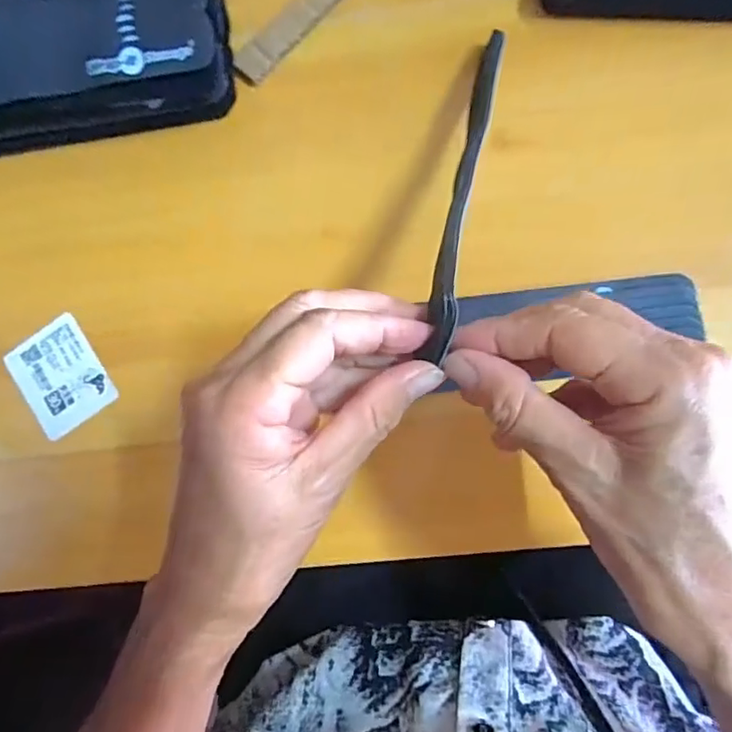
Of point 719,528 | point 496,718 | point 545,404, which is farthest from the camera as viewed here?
point 496,718

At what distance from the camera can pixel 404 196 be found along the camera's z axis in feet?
1.085

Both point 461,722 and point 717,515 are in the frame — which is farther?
point 461,722

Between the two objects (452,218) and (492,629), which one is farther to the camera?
(492,629)

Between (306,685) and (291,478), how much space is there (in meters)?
0.181

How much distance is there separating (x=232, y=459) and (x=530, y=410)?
0.098 m

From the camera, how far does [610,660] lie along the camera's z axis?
0.318 meters

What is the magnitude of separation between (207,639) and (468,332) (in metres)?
0.140

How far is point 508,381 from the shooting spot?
20.2cm

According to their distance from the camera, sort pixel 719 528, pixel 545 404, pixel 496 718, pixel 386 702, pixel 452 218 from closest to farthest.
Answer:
1. pixel 719 528
2. pixel 545 404
3. pixel 452 218
4. pixel 496 718
5. pixel 386 702

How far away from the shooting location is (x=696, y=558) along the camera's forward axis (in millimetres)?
173

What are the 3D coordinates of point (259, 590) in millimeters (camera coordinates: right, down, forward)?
(-36, 77, 206)

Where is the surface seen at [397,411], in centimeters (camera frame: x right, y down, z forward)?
(1.2, 1.7, 21.7)

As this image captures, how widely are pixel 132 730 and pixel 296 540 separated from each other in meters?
0.101

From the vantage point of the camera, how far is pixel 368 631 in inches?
13.51

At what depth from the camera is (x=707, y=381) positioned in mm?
172

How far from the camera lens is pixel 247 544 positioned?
0.646 feet

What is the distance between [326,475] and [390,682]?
165 millimetres

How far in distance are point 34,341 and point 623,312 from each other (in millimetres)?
322

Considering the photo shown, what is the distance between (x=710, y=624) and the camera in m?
0.174

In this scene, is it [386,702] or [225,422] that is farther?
[386,702]

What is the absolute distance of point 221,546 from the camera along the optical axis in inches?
7.85

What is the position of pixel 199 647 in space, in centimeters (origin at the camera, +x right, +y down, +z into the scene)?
(-5.8, 9.8, 20.9)
